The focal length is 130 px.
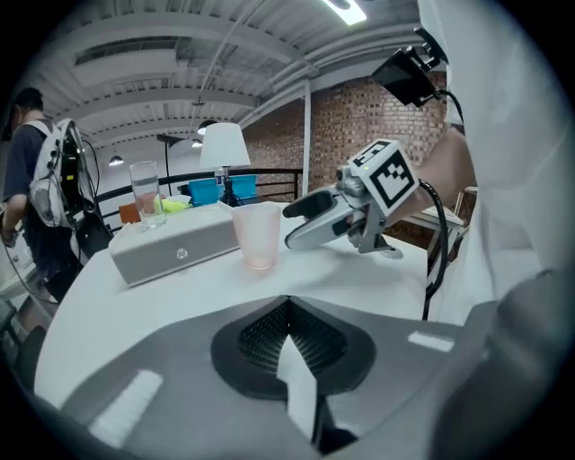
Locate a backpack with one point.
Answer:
(39,180)

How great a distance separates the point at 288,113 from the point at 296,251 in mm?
3080

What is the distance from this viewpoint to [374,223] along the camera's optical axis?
6.14 inches

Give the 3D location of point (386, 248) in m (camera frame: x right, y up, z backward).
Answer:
(0.171, -0.032, -0.205)

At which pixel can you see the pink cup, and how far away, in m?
(259,235), 0.193 m

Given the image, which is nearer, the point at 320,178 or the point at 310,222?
the point at 310,222

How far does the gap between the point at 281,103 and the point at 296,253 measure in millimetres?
3365

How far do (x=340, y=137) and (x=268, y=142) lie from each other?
1.89 meters

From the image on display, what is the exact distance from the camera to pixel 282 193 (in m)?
2.62

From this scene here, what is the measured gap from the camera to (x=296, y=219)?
448 millimetres

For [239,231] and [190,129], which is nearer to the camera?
[239,231]

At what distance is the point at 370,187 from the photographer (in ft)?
0.44

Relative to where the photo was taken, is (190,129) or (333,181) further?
(190,129)

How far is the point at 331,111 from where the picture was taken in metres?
1.63

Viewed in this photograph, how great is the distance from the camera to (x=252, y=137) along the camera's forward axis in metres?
3.30

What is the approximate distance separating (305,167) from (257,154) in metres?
1.86

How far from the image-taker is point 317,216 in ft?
0.56

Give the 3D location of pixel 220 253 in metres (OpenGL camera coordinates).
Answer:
(-0.138, -0.049, -0.257)

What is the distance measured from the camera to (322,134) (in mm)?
1877
